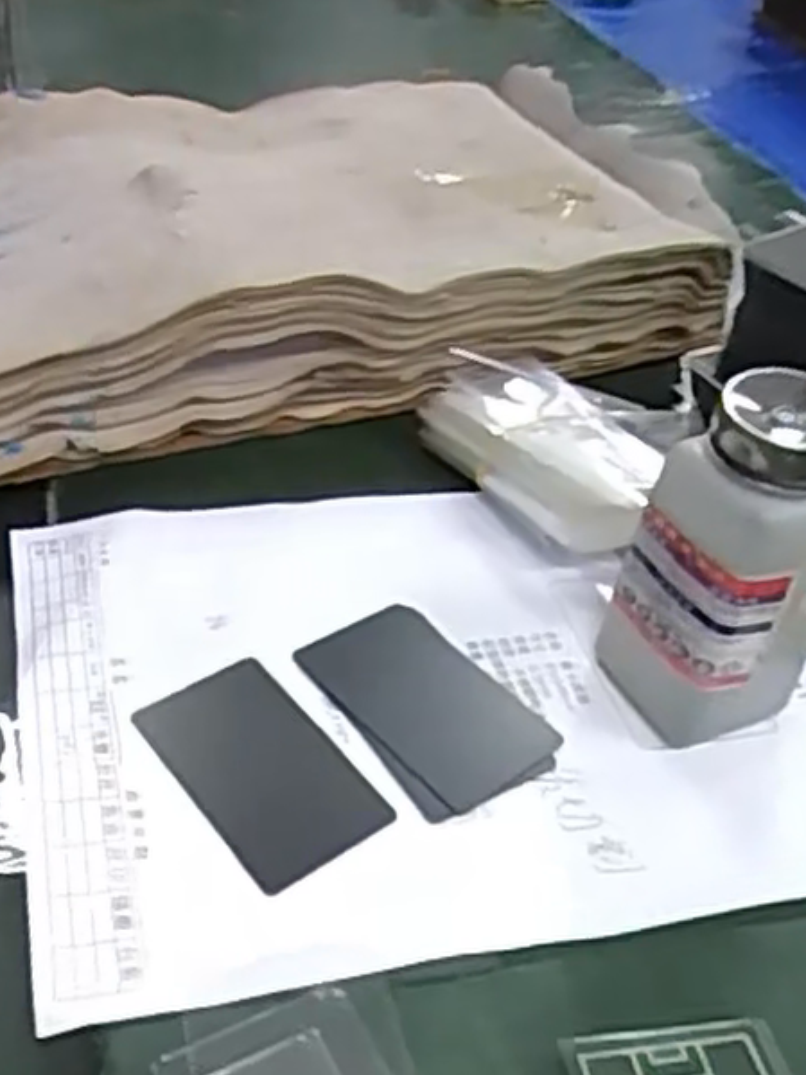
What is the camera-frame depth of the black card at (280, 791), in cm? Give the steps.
Edges: (196, 681), (334, 860)
Real size across the view ≈ 7.7 cm
Size in pixels = √((334 − 196)² + (860 − 681)²) = 226 px
Focal length ≈ 1170 px
Depth = focal length × real size ÷ size in pixels = 1170 × 7.7 ÷ 226 = 39.9 cm
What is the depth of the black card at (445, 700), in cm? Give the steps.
Edges: (360, 620), (506, 791)
Real size across the view ≈ 8.2 cm
Size in pixels = √((506 − 360)² + (791 − 620)²) = 225 px
Depth = focal length × real size ÷ size in pixels = 1170 × 8.2 ÷ 225 = 42.6 cm
